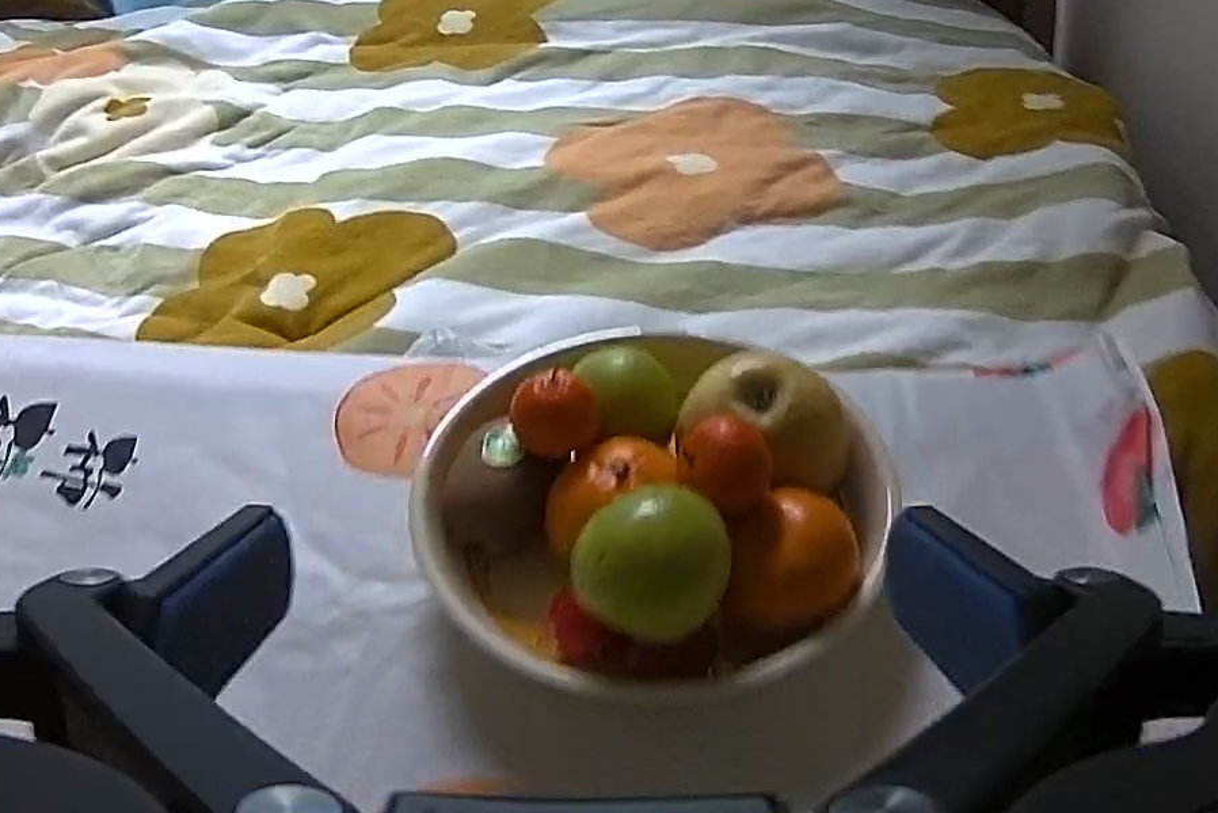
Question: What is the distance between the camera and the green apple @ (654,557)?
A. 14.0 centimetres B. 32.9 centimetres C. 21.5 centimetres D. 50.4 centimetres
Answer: B.

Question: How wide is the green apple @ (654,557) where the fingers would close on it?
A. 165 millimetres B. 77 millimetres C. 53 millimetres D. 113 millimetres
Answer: C.

